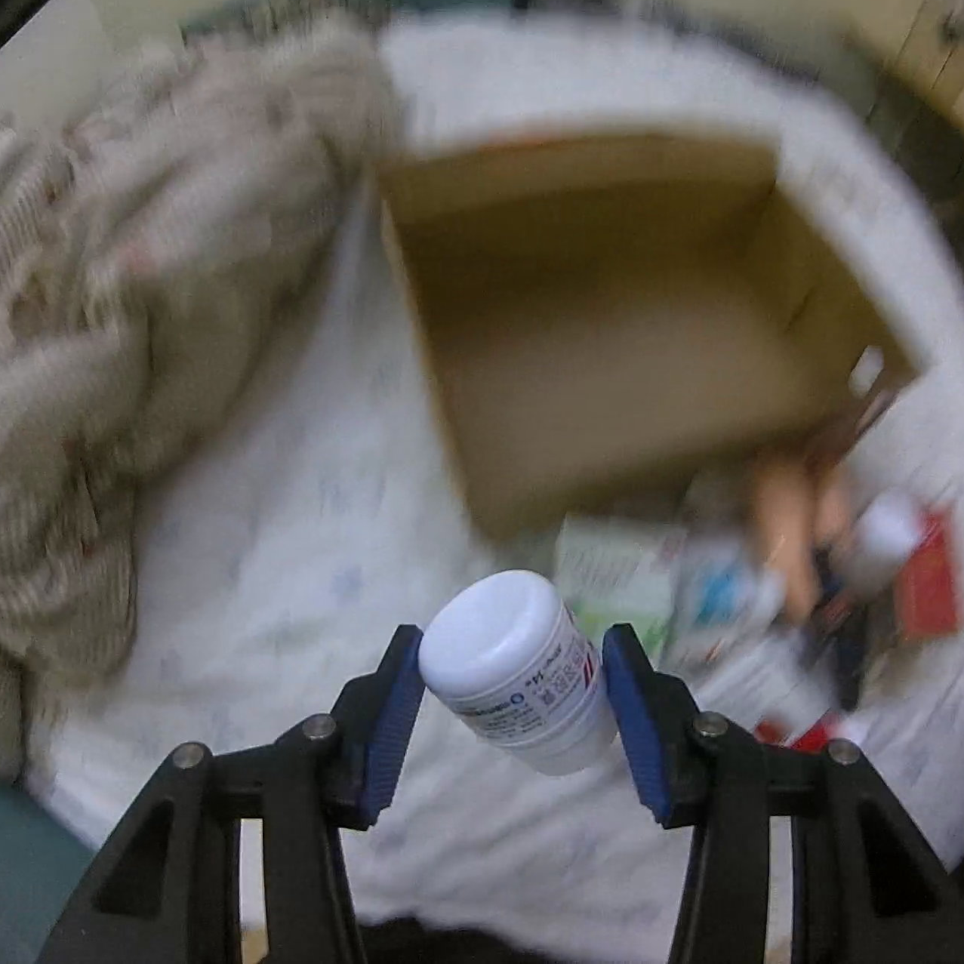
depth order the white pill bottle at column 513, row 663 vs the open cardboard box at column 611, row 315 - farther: the open cardboard box
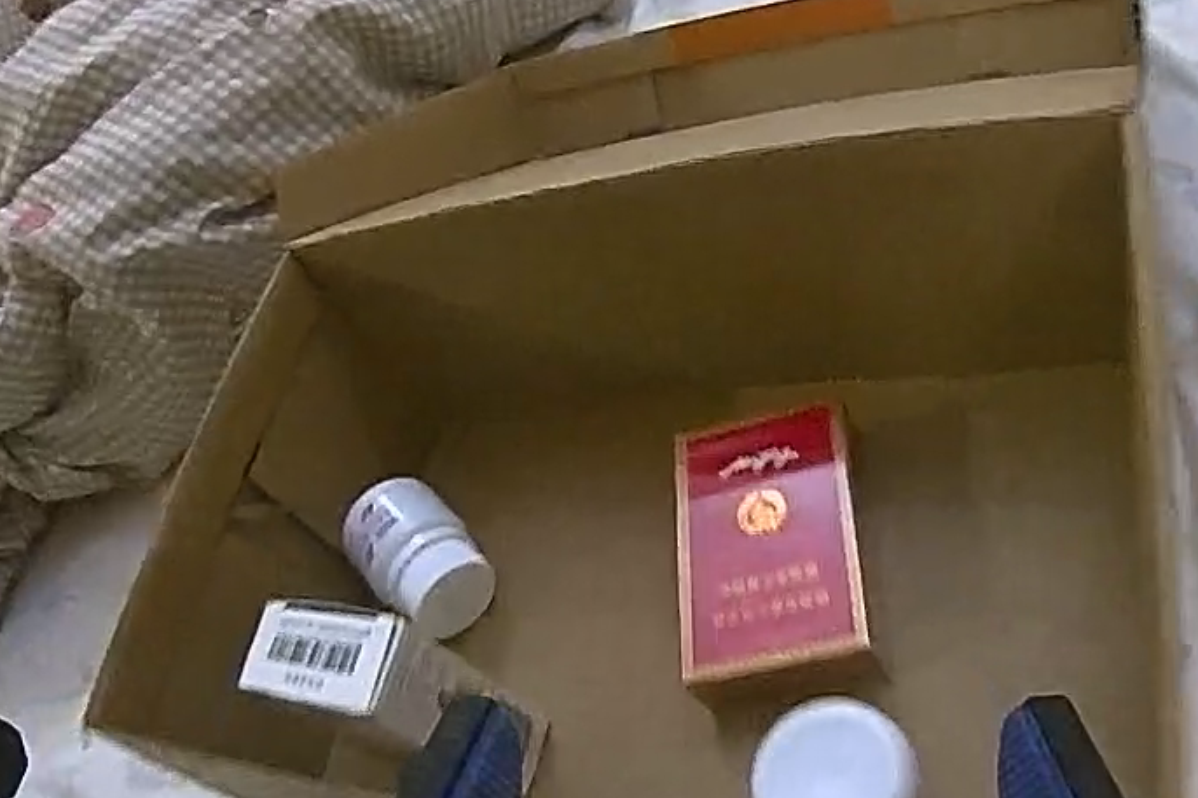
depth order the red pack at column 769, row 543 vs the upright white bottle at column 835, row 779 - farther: the red pack
